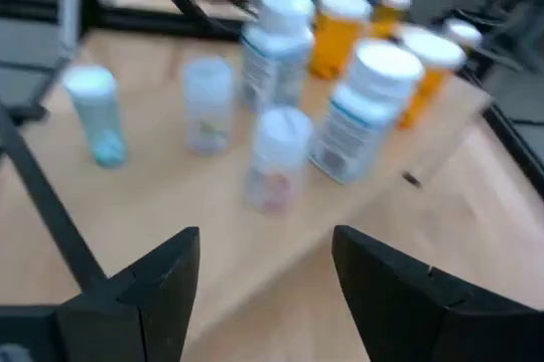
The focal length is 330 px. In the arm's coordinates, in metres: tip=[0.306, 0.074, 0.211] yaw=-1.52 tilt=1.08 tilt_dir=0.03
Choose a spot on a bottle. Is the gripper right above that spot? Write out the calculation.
Bottle: pixel (375, 89)
Where the gripper would land: (246, 316)
Gap right in the picture ≈ 0.068 m
Gap up in the picture ≈ 0.101 m
Picture right, in the arm's axes = (cos(yaw), sin(yaw)) = (cos(-1.52), sin(-1.52)) = (0.051, -0.999)
Picture up, in the arm's axes = (-sin(yaw), cos(yaw)) = (0.999, 0.051)
Move = gap right * picture right + gap up * picture up = 0.068 * (0.051, -0.999) + 0.101 * (0.999, 0.051) = (0.104, -0.063) m
Goal = tip + move = (0.306, 0.074) + (0.104, -0.063) = (0.410, 0.011) m
Length of the move = sqrt(0.104^2 + (-0.063)^2) = 0.122 m
Lined up (within 0.02 m)? 0.122 >= 0.02, so no
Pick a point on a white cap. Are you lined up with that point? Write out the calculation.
White cap: pixel (437, 50)
Where the gripper would land: (246, 316)
Gap right in the picture ≈ 0.138 m
Gap up in the picture ≈ 0.169 m
Picture right, in the arm's axes = (cos(yaw), sin(yaw)) = (cos(-1.52), sin(-1.52)) = (0.051, -0.999)
Picture up, in the arm's axes = (-sin(yaw), cos(yaw)) = (0.999, 0.051)
Move = gap right * picture right + gap up * picture up = 0.138 * (0.051, -0.999) + 0.169 * (0.999, 0.051) = (0.176, -0.129) m
Goal = tip + move = (0.306, 0.074) + (0.176, -0.129) = (0.482, -0.055) m
Length of the move = sqrt(0.176^2 + (-0.129)^2) = 0.218 m
Lined up (within 0.02 m)? 0.218 >= 0.02, so no
